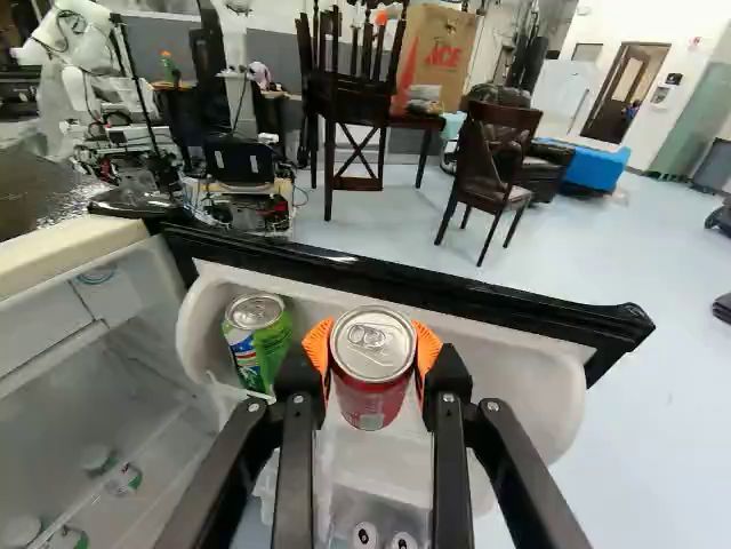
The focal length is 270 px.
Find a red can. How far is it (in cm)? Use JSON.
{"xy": [371, 337], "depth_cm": 16.0}
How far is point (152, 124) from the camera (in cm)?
176.8
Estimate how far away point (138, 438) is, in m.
0.487
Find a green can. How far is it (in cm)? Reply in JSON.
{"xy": [257, 323], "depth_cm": 25.8}
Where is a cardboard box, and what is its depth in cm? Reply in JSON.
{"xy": [440, 33], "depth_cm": 181.8}
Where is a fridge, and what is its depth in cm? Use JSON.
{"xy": [120, 386], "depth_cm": 58.8}
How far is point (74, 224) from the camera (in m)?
0.246
